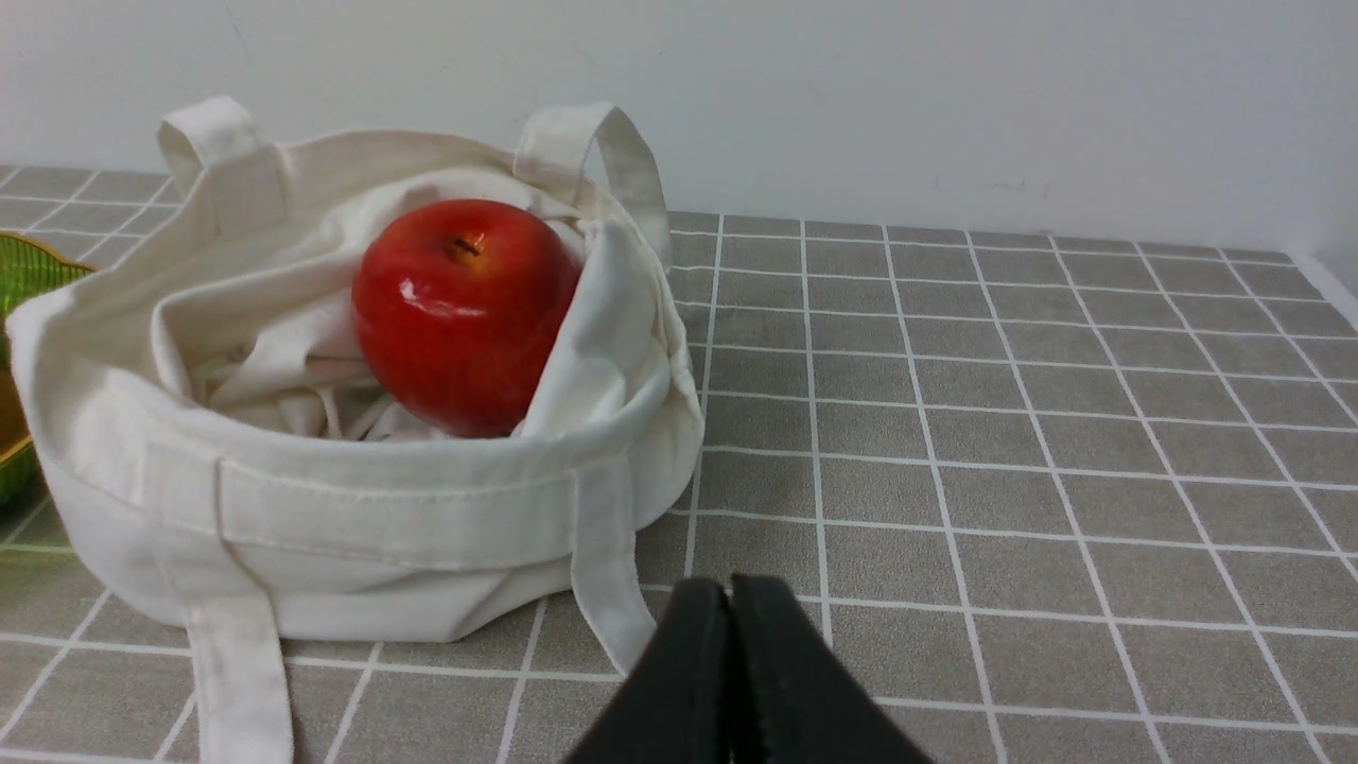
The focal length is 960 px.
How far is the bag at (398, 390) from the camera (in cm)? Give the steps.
True span ≈ 19.9 cm
Opposite edges: (46, 482), (680, 318)
Span in the image = √((680 − 46)² + (482 − 318)²) = 655 px
Distance from the camera = focal length × true span / span in the image = 960 × 19.9 / 655 = 29.2 cm
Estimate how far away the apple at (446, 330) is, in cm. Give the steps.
True span ≈ 7.9 cm
Opposite edges: (414, 414), (497, 201)
Span in the image = √((497 − 414)² + (414 − 201)²) = 229 px
Distance from the camera = focal length × true span / span in the image = 960 × 7.9 / 229 = 33.1 cm
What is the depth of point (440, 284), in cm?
30.6
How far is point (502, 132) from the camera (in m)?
0.561
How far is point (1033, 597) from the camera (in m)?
0.111
